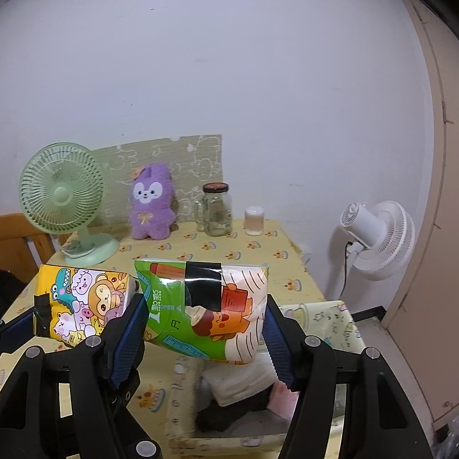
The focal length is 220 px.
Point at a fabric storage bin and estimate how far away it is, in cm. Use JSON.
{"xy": [328, 318], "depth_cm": 23.5}
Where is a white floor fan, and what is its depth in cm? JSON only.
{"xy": [377, 237], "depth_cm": 53.9}
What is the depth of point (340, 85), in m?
0.49
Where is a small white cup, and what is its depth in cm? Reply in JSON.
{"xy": [254, 221], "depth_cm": 59.8}
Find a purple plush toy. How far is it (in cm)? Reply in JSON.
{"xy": [151, 201], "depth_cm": 59.4}
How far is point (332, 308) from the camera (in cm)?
22.8
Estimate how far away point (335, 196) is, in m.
0.69
